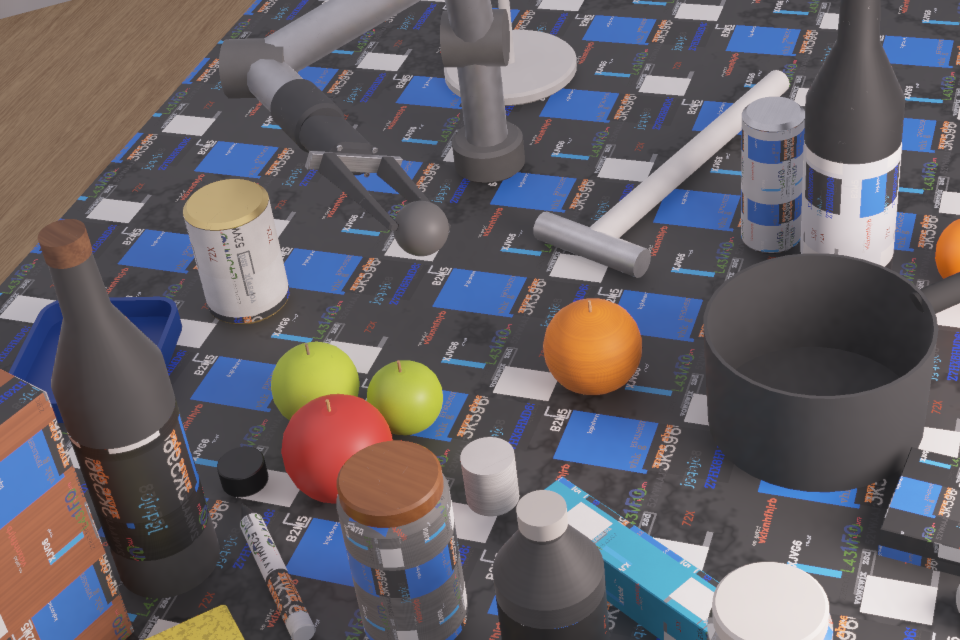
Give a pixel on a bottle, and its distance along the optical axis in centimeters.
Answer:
(126, 429), 104.0 centimeters

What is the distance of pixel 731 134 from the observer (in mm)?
1516

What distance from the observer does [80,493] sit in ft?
3.375

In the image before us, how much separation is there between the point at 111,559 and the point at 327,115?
0.405 metres

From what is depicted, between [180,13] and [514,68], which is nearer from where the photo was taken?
[514,68]

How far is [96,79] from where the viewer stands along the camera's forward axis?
3.280 meters

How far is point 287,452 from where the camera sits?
1.167 metres

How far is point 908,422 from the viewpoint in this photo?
113.9 cm

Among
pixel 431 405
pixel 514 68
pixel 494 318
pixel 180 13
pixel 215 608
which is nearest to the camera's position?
pixel 215 608

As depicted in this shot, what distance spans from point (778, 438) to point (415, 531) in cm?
29.5

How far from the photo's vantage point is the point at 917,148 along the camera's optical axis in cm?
149.0

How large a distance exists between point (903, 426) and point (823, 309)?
5.83 inches

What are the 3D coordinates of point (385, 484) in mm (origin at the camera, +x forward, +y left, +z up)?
(1006, 61, -106)

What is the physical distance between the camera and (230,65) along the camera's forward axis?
4.521 feet

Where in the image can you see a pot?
[821,352]

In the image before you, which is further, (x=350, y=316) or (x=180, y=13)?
(x=180, y=13)

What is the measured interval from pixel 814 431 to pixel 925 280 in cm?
28.3

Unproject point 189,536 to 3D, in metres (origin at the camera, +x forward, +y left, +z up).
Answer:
(1.120, 0.207, -0.155)

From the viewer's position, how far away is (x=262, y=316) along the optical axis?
1.378m
